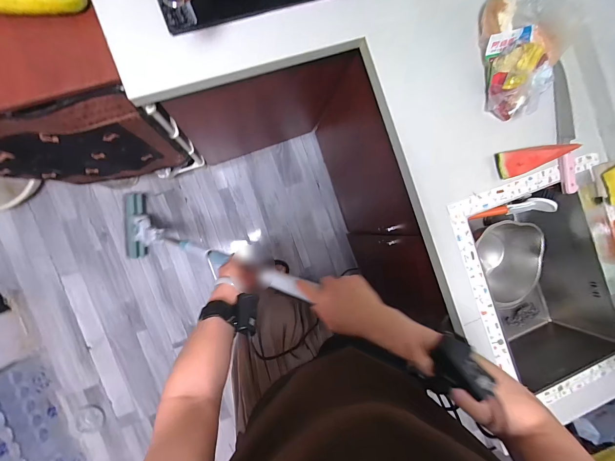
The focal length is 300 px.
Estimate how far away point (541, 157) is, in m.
0.597
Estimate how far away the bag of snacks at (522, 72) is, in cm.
63.4
